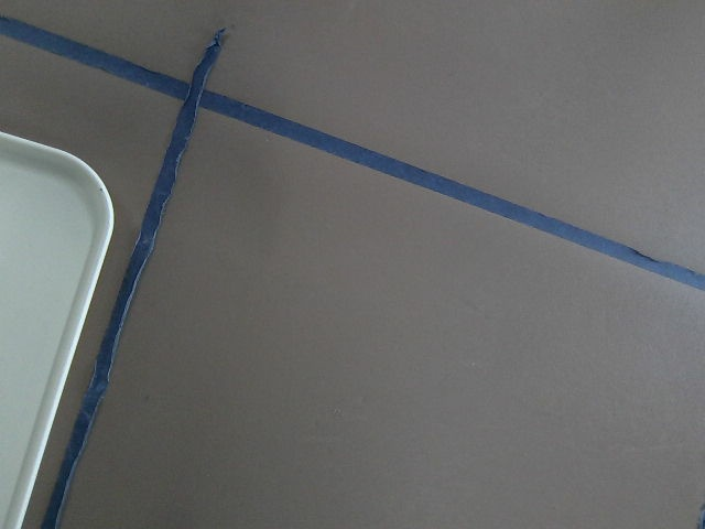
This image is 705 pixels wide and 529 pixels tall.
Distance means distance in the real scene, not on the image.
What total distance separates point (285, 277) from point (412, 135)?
113 millimetres

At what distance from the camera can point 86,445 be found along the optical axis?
0.271 metres

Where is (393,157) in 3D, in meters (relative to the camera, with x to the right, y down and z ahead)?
(0.024, -0.065, 0.303)

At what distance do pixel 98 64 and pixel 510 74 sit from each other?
0.237 metres

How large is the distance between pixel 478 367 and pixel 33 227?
260mm

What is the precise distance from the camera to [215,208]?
283mm

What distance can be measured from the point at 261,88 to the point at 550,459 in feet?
0.941

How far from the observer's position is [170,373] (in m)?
0.279

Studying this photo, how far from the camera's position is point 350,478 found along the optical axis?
0.986ft

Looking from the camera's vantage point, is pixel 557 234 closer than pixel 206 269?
No

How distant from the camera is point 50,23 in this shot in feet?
0.869

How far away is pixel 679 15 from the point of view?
1.118 ft

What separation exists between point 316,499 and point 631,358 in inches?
8.72

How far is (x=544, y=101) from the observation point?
322 millimetres

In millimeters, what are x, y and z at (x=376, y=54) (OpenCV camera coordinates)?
(13, -124, 300)

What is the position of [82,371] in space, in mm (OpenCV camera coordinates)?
(-143, 55, 270)

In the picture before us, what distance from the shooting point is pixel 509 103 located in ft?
1.039

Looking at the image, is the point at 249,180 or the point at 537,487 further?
the point at 537,487

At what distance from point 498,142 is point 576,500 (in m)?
0.235

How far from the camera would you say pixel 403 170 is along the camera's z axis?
304 mm
